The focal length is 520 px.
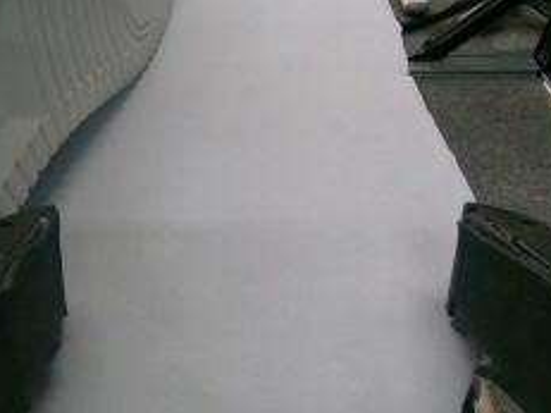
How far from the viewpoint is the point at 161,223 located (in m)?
0.123

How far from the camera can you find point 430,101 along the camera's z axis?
1210mm

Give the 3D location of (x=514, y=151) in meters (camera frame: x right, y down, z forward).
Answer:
(0.474, -0.111, 1.109)

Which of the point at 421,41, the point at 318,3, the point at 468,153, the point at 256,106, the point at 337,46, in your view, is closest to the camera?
the point at 256,106

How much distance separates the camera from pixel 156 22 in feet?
0.561

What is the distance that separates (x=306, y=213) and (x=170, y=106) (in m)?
0.057

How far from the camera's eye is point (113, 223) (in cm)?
12.3

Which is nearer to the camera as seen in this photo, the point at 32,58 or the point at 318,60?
the point at 32,58

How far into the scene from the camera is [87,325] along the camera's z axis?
10.4 cm

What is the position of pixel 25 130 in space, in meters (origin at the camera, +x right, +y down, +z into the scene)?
(-0.053, -0.016, 0.103)

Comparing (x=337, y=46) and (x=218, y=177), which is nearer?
(x=218, y=177)

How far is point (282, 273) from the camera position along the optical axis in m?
0.116

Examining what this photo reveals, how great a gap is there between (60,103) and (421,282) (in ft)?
0.296

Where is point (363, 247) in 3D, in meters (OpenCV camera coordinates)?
(0.020, 0.009, 0.122)

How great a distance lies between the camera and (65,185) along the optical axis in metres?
0.130

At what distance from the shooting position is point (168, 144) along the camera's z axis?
14.3 cm

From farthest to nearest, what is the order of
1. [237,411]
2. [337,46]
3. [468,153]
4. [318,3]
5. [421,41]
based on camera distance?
1. [421,41]
2. [468,153]
3. [318,3]
4. [337,46]
5. [237,411]

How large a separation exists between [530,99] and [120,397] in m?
1.302

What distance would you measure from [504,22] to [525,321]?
1.534 meters

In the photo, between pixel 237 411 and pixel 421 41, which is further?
pixel 421 41

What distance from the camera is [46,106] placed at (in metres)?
0.110

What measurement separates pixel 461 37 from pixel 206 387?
1.342 meters

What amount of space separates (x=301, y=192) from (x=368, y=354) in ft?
0.146
